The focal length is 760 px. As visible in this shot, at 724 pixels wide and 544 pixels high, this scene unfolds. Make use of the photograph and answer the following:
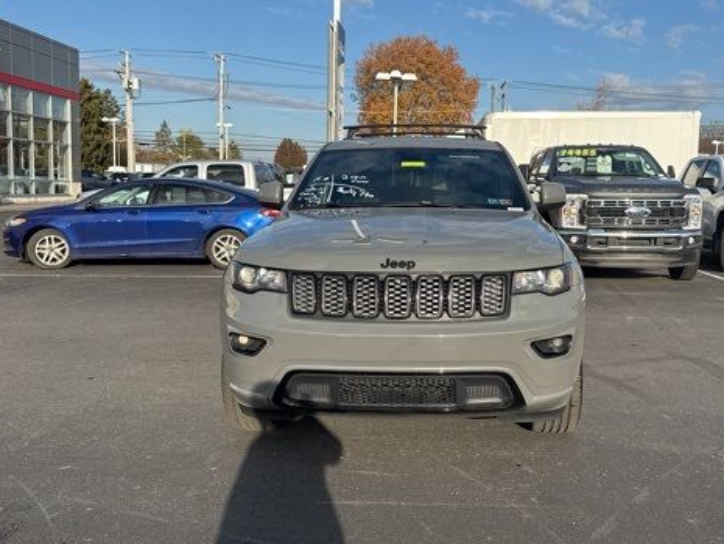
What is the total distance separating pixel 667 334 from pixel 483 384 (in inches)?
172

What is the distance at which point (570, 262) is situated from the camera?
154 inches

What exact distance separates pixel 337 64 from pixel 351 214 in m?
14.1

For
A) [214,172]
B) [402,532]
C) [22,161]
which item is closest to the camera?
[402,532]

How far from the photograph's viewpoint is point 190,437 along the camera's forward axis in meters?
4.60

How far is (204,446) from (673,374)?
362 cm

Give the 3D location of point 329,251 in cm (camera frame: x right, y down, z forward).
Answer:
(-16, -10, 380)

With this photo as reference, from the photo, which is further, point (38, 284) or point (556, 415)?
point (38, 284)

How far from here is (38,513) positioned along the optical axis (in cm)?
364

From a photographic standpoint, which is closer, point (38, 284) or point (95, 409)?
point (95, 409)

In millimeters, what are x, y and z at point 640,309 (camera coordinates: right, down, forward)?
(3231, 433, 8626)

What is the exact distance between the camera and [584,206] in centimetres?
1014

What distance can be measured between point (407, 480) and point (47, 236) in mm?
9935

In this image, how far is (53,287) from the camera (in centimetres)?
1041

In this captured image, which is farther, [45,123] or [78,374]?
[45,123]

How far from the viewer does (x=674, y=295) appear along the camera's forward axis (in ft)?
31.6

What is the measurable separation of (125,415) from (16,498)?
123 cm

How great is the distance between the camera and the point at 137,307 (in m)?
8.87

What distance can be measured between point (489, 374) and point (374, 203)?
1.94 m

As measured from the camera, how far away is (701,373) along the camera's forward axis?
5.86 metres

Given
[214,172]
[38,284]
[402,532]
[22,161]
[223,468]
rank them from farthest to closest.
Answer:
[22,161], [214,172], [38,284], [223,468], [402,532]

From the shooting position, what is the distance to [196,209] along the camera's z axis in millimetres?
12133

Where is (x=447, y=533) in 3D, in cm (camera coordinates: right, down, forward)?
(38, 117, 337)
